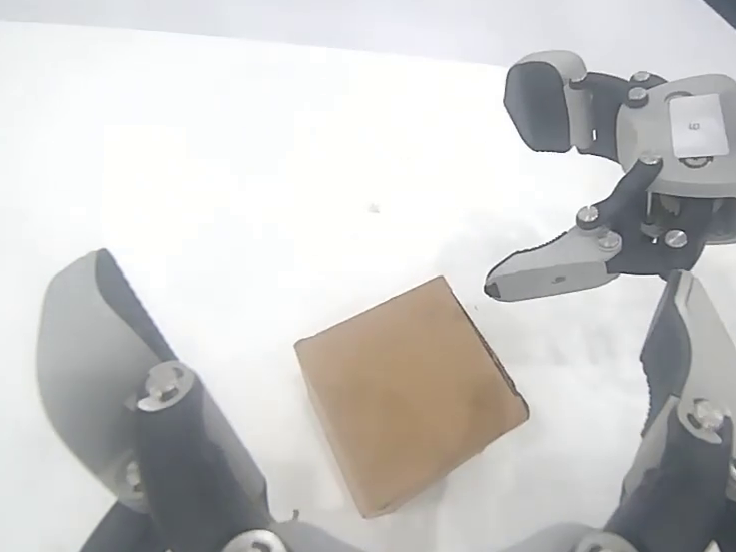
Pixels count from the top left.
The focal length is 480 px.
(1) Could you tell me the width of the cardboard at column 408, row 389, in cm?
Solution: about 8.2 cm
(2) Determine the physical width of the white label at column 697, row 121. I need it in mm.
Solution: about 20 mm
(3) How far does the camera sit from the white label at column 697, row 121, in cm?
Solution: about 19.5 cm
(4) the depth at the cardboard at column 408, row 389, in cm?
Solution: about 21.3 cm
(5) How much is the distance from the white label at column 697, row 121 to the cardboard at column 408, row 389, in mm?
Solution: about 167 mm
